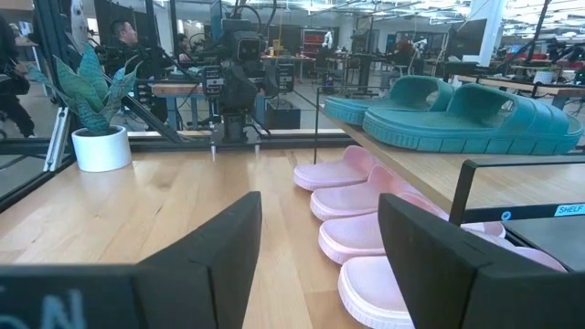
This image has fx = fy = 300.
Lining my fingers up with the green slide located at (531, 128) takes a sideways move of twenty-four centimetres to the right.
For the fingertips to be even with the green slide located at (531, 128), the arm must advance twenty-one centimetres.
